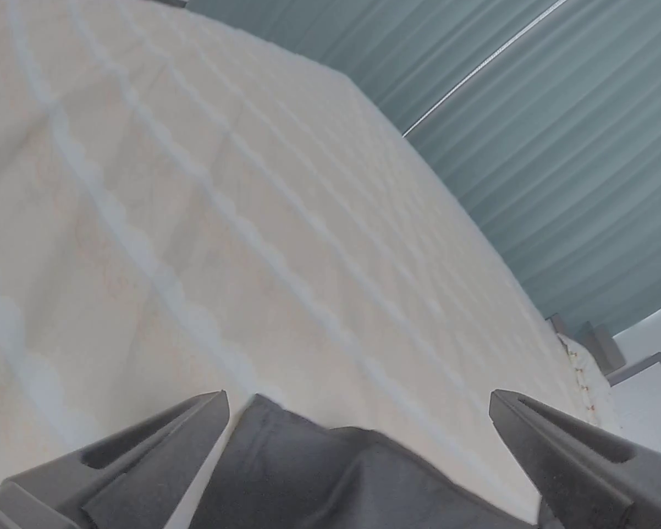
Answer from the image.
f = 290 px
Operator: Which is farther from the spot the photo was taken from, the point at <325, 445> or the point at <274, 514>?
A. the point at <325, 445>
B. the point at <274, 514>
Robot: A
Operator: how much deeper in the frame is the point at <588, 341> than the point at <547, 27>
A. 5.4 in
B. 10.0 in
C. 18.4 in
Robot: C
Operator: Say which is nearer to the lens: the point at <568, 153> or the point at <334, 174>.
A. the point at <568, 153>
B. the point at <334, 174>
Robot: B
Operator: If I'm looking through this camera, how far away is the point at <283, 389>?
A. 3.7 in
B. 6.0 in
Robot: B
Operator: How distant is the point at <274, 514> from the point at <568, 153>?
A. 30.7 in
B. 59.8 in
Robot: B
